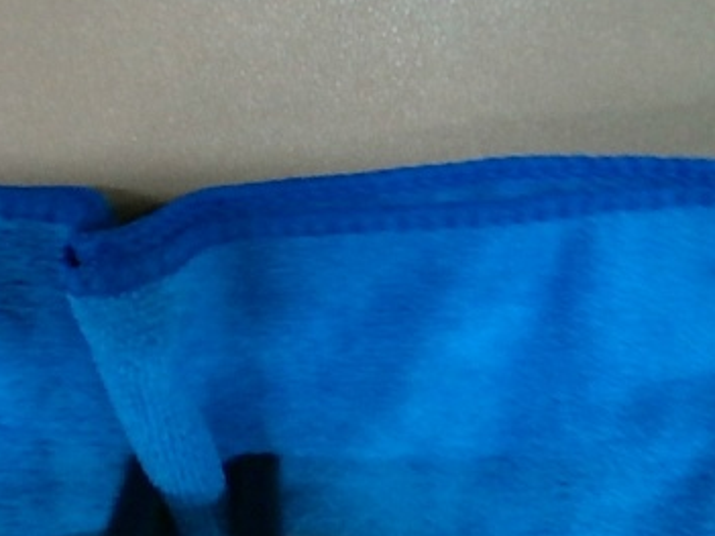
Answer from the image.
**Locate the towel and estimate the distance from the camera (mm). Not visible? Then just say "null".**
<159, 406>, 131 millimeters

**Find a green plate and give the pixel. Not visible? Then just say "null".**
null

